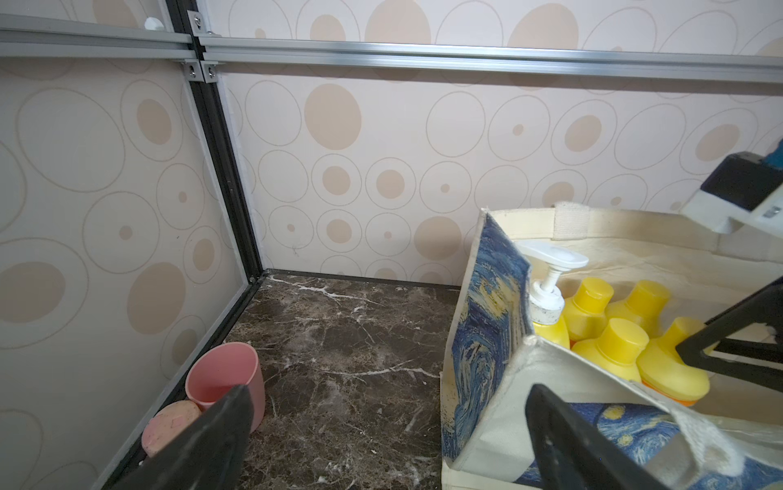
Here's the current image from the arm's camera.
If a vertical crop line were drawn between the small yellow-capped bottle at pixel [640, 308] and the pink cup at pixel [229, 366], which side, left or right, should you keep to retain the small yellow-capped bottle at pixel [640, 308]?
right
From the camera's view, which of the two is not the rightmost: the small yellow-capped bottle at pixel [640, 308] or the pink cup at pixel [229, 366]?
the pink cup
